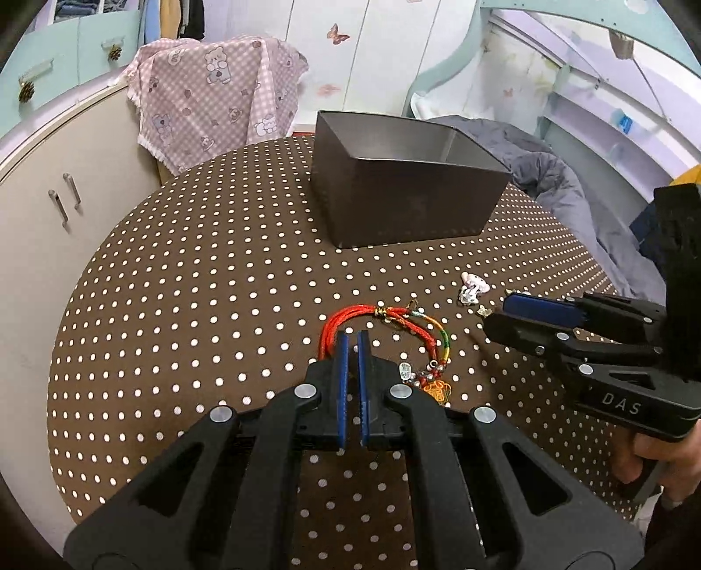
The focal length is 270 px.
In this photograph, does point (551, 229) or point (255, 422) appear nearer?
point (255, 422)

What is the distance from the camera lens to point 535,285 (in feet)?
0.639

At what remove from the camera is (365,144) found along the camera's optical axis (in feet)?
0.722

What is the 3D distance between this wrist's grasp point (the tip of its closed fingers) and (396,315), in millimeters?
33

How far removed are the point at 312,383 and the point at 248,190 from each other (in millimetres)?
179

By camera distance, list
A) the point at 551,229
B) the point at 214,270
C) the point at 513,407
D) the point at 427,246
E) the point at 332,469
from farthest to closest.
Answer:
the point at 551,229 > the point at 427,246 > the point at 214,270 > the point at 513,407 > the point at 332,469

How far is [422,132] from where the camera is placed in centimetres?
22.4

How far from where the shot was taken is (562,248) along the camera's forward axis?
9.95 inches

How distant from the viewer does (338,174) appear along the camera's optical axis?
15.9 centimetres

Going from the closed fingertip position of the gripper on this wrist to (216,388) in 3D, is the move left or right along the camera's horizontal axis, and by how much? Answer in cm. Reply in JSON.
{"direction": "left", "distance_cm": 6.3}

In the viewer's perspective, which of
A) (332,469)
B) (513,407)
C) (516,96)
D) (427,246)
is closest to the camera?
(332,469)

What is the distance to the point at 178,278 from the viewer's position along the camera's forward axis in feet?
0.464

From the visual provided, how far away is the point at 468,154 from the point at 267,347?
9.11 inches

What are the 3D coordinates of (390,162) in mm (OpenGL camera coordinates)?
(21, 59, -139)

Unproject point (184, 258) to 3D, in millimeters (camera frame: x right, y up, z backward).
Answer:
(-108, 8, -151)

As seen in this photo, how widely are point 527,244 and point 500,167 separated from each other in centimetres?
9.4

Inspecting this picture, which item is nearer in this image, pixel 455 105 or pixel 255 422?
pixel 255 422

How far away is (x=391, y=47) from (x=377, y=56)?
0.101 m

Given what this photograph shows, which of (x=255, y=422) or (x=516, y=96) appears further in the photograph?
(x=516, y=96)

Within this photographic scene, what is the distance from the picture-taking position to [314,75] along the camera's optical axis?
121.1 centimetres

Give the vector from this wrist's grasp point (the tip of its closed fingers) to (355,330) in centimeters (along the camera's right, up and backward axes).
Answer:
(0.2, 0.3, -1.1)

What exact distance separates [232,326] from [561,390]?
21.1 centimetres

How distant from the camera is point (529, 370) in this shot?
139 mm

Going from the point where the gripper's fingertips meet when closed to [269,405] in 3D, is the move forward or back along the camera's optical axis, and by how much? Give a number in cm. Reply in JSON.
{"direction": "back", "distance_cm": 6.1}

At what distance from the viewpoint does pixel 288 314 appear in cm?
14.1

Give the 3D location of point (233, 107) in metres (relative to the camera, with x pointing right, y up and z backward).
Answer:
(-0.371, 0.514, -0.680)

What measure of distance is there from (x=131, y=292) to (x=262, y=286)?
0.088 m
